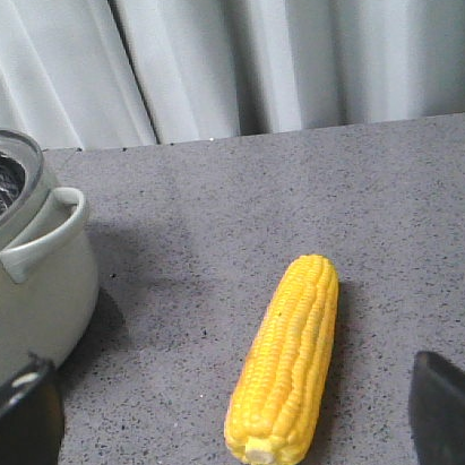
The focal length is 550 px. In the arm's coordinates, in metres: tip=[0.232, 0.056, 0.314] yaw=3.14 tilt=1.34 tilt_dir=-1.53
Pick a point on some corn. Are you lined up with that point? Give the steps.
Corn: at (270, 419)
Spot straight below the gripper: below the picture
Error right in the picture ≈ -0.010 m
Error up in the picture ≈ 0.109 m
Picture right, in the arm's axes = (cos(yaw), sin(yaw)) = (cos(3.14), sin(3.14)) = (-1.000, 0.002)
Picture up, in the arm's axes = (-sin(yaw), cos(yaw)) = (-0.002, -1.000)
Move = error right × picture right + error up × picture up = -0.010 × (-1.000, 0.002) + 0.109 × (-0.002, -1.000) = (0.010, -0.109) m
New position = tip + move = (0.232, 0.056) + (0.010, -0.109) = (0.242, -0.053) m
Length of the move = √(0.010² + (-0.109)²) = 0.109 m
Lined up (within 0.02 m)? 0.109 ≥ 0.02, so no
